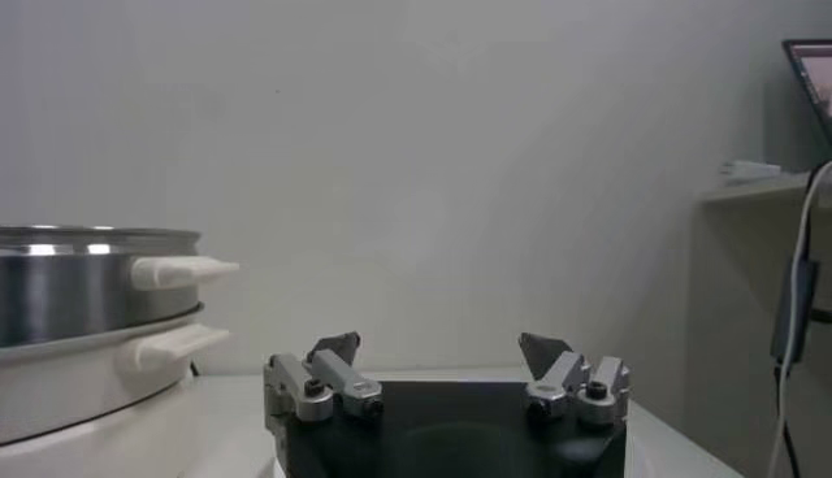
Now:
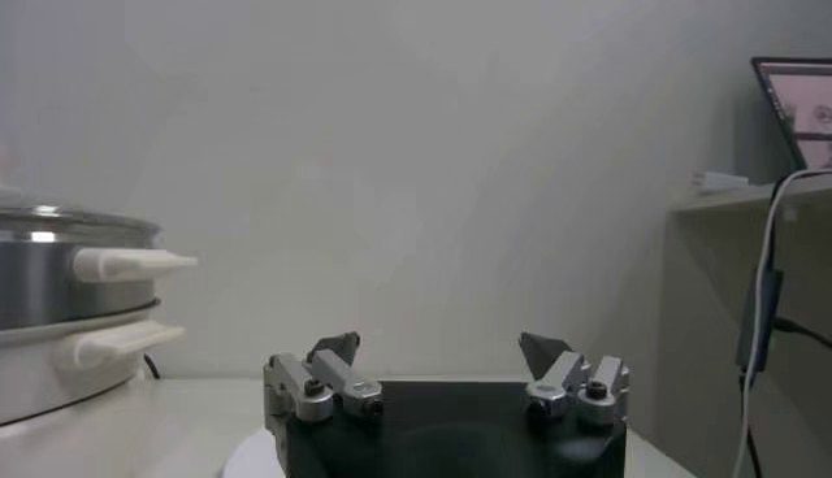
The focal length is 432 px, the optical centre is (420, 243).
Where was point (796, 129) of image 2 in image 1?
[830, 113]
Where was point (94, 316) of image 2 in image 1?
[149, 322]
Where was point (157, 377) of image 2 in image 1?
[197, 374]
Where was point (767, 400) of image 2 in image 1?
[804, 392]
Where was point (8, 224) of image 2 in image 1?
[68, 238]
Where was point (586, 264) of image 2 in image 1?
[613, 257]
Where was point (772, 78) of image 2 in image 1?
[805, 61]
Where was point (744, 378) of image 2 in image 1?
[780, 370]
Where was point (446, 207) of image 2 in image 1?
[471, 204]
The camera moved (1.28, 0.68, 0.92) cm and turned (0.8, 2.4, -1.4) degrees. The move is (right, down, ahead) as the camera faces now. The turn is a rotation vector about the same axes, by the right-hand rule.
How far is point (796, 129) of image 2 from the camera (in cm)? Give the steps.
Match in image 1: (830, 113)
Lens distortion: small
Corrected for the turn = (830, 113) rotated by (-0.8, -2.4, 1.4) degrees = (798, 134)
Shift in y = 134 − 129 = 5 px, too small to triangulate
Estimated depth ≈ 69.8 cm
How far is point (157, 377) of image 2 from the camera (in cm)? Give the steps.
Match in image 1: (197, 374)
Lens distortion: small
Corrected for the turn = (197, 374) rotated by (-0.8, -2.4, 1.4) degrees = (169, 378)
Shift in x = 169 − 157 = 12 px
Pixels from centre = 169 − 420 = -251 px
Depth = (focal length × move right − pixels from centre × move ahead) / shift = (432 × 1.28 − (-251) × 0.92) / 12 = (552.96 − (-230.92)) / 12 = 783.88 / 12 = 65.3 cm
